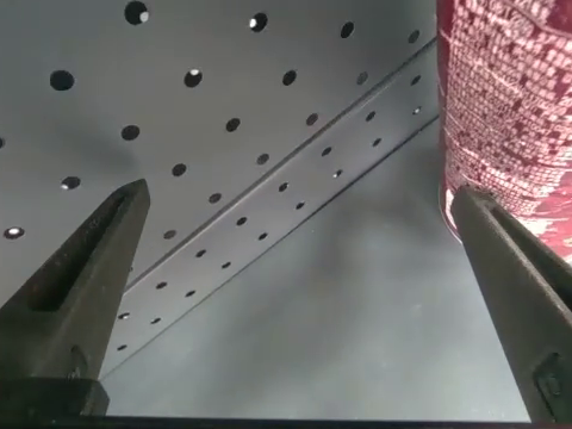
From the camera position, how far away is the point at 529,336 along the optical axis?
0.09m

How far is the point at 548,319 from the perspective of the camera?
0.281 feet

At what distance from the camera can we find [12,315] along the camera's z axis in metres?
0.07

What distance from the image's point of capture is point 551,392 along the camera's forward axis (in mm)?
85

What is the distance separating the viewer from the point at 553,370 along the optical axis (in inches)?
3.31
